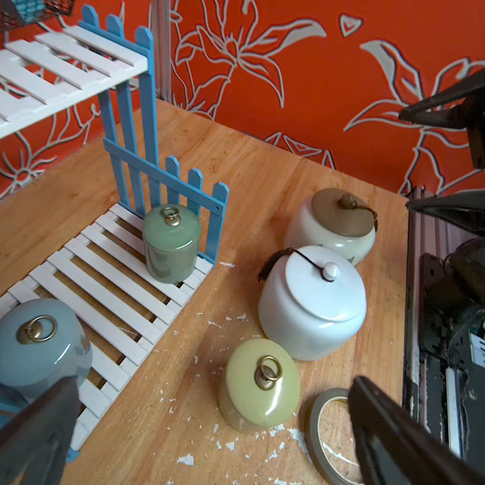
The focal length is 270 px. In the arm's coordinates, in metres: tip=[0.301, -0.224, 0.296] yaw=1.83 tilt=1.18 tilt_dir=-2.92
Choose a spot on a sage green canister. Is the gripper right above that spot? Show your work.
Sage green canister: pixel (172, 224)
Spot straight below the gripper: (188, 454)
Error right in the image ≈ -0.036 m
Error up in the image ≈ 0.222 m
Image right, in the arm's axes = (cos(yaw), sin(yaw)) = (cos(1.83), sin(1.83)) = (-0.256, 0.967)
Image up, in the arm's axes = (-sin(yaw), cos(yaw)) = (-0.967, -0.256)
Move = error right · image right + error up · image up = -0.036 · (-0.256, 0.967) + 0.222 · (-0.967, -0.256) = (-0.205, -0.092) m
New position = tip + move = (0.301, -0.224) + (-0.205, -0.092) = (0.096, -0.316) m
Distance to move = √((-0.205)² + (-0.092)²) = 0.225 m
Lined up (within 0.02 m)? 0.225 ≥ 0.02, so no
